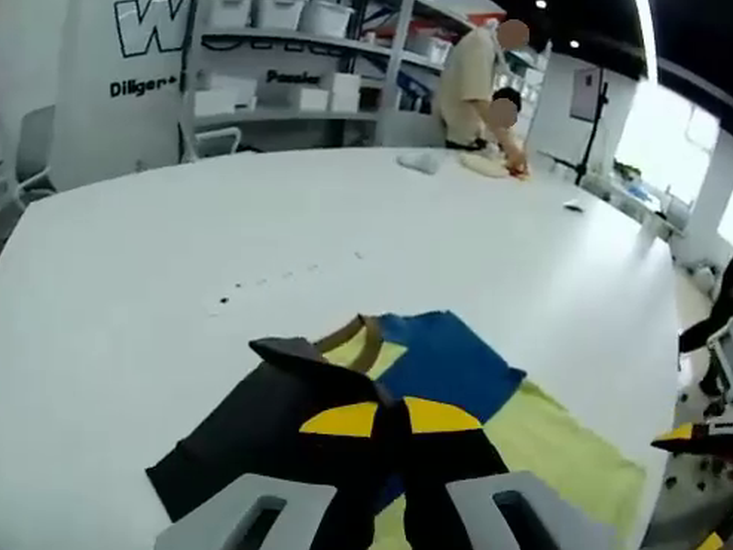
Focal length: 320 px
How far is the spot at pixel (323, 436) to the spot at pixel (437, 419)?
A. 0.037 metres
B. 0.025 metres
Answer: A
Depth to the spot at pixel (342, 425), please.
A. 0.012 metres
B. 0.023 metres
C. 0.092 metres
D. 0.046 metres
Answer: C
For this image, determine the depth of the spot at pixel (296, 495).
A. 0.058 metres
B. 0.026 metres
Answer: A
